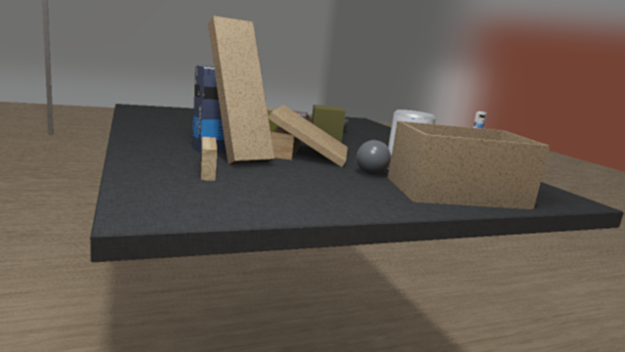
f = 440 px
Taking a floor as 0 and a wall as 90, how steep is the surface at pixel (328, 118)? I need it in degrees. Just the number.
90

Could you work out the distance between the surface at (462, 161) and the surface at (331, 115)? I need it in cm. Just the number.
40.2

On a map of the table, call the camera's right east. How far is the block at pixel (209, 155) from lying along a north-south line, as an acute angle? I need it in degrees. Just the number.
15

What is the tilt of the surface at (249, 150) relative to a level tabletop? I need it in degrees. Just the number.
62

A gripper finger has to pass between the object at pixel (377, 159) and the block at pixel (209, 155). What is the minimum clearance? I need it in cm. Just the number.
24.1

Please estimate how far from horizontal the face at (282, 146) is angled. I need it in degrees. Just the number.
90

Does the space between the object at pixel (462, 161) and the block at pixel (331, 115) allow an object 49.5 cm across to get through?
No

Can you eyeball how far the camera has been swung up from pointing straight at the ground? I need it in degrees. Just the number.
75

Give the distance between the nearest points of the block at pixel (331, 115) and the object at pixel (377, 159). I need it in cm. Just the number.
20.8

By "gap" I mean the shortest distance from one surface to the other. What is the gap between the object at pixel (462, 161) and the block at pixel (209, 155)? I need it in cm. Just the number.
28.7

